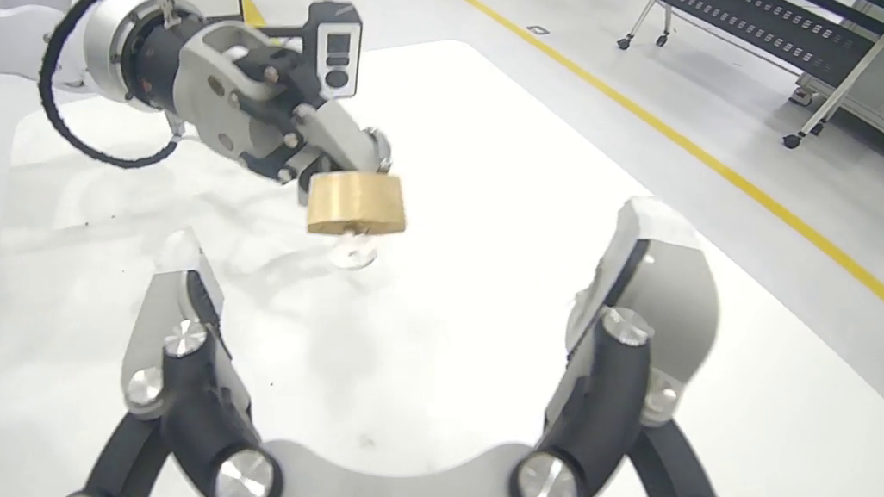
Longest visible extent of the lock located at (x=353, y=203) in centimetres? Number only.
Answer:
5
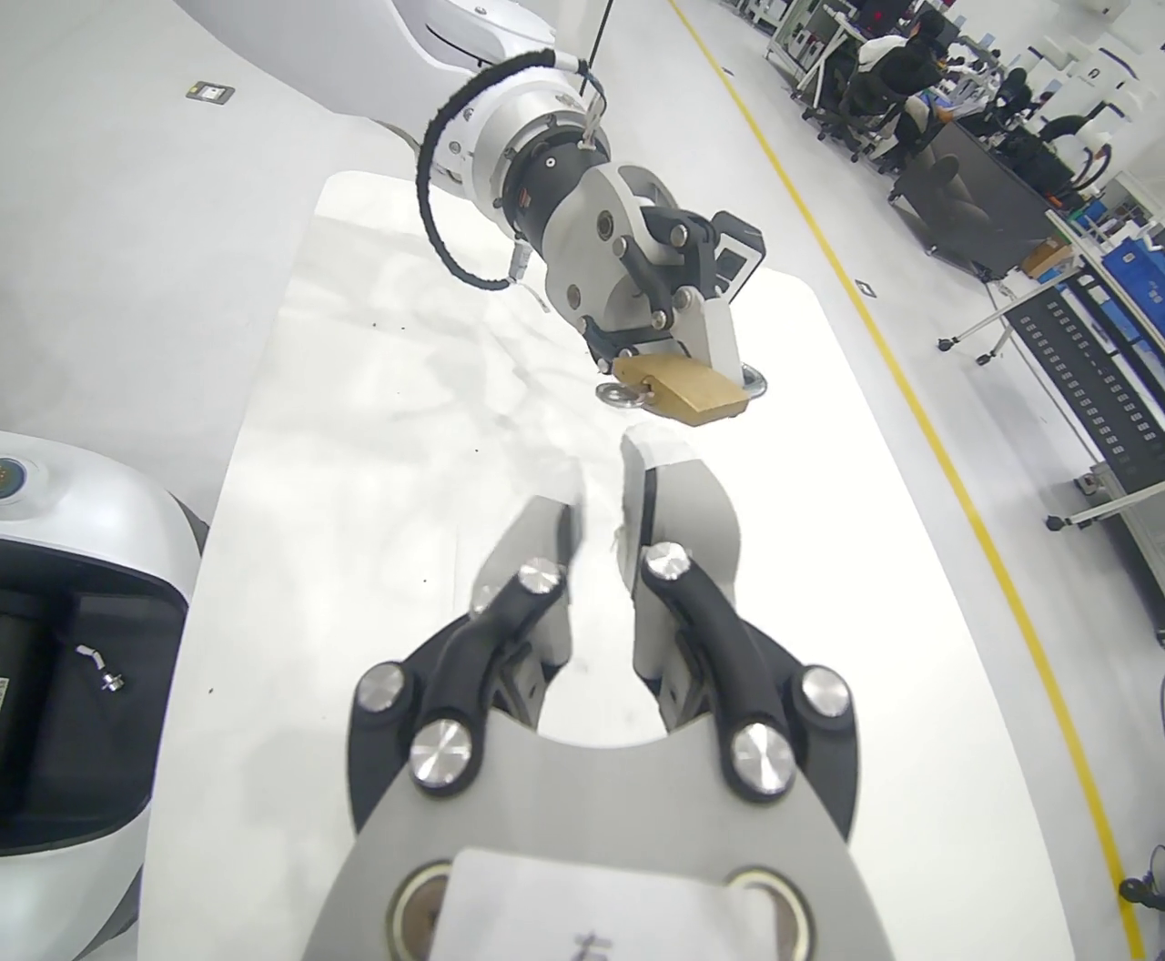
Longest visible extent of the padlock located at (x=678, y=390) in centimetres? Number only.
Answer:
5
